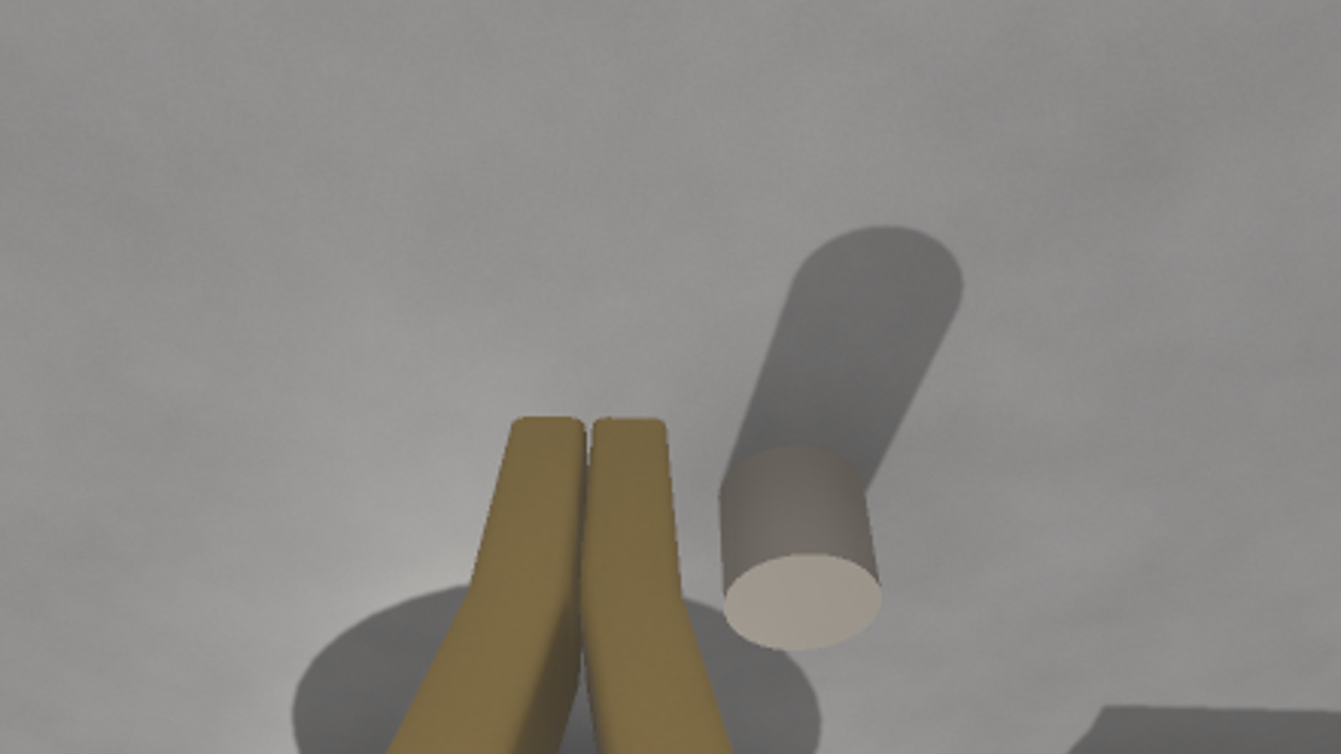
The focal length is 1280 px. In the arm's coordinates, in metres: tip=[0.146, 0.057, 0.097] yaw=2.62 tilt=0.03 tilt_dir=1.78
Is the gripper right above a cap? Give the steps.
Cap: pixel (798, 548)
Spot straight below the gripper: (609, 116)
Offset right in the picture ≈ 0.034 m
Offset up in the picture ≈ -0.080 m
Picture right, in the arm's axes = (cos(yaw), sin(yaw)) = (cos(2.62), sin(2.62)) = (-0.867, 0.498)
Picture up, in the arm's axes = (-sin(yaw), cos(yaw)) = (-0.498, -0.867)
Move = offset right × picture right + offset up × picture up = 0.034 × (-0.867, 0.498) + (-0.080) × (-0.498, -0.867) = (0.010, 0.086) m
Target = tip + move = (0.146, 0.057) + (0.010, 0.086) = (0.156, 0.143) m
Distance to move = √(0.010² + 0.086²) = 0.087 m
Lined up (within 0.02 m)? 0.087 ≥ 0.02, so no
